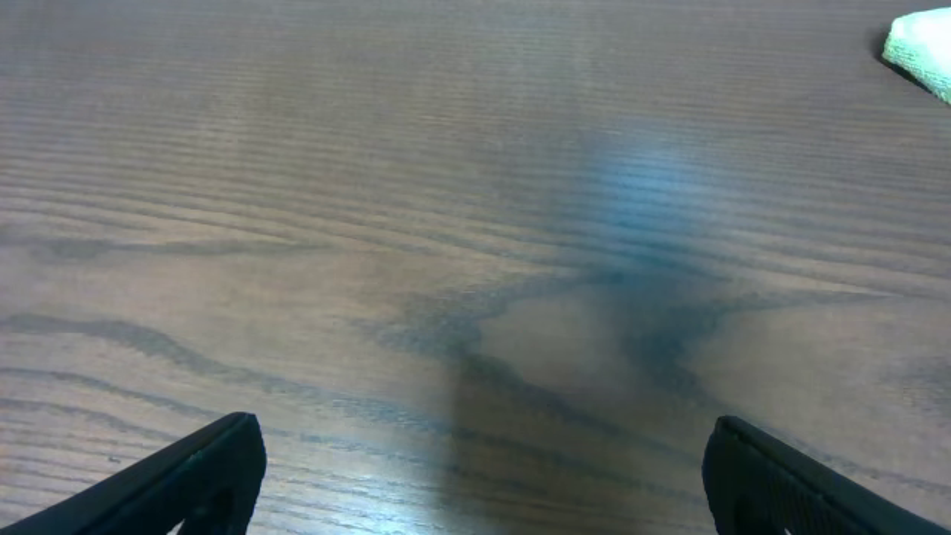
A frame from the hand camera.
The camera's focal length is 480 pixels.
Q1. how much do we shift the wrist sideways to center the fingers on the cloth seen at (x=919, y=36)
I need it in meters. Roughly is fine.
A1. right: 0.22 m

Q2. vertical gripper-frame offset to the cloth seen at (x=919, y=36)? I need it in meters. Roughly is fine.
A2. up: 0.07 m

Q3. Looking down the gripper's axis, how far ahead of the tips is the cloth seen at (x=919, y=36)? I need it in meters. Roughly is fine.
A3. 0.20 m

